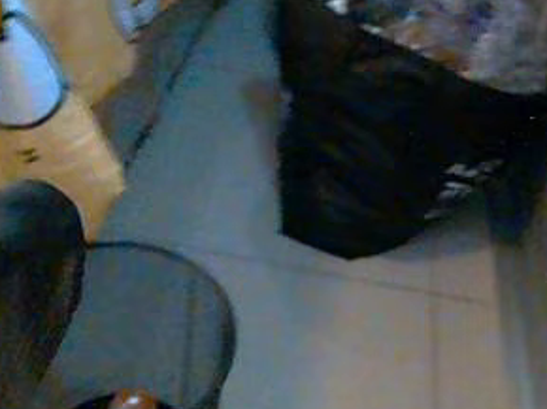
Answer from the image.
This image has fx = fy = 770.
Compute the depth of pixel column 338, row 338 in camera coordinates.
A. 1.963 m
B. 3.729 m
C. 1.034 m
D. 0.544 m
=> C.
distance from camera to pixel column 55, row 130?
A. 3.112 m
B. 1.460 m
C. 0.685 m
D. 0.321 m
=> C.
How much distance separates the camera from pixel column 464, row 46?
A. 1.027 m
B. 2.234 m
=> A.
Range to pixel column 29, row 212?
A. 0.148 m
B. 0.090 m
=> B.
What's the distance to pixel column 515, row 334 from the camera position?
A. 1.746 m
B. 1.053 m
=> B.
How far do you reckon pixel column 55, row 130 is from pixel column 515, row 334?
A. 0.400 m
B. 0.681 m
C. 1.162 m
=> B.
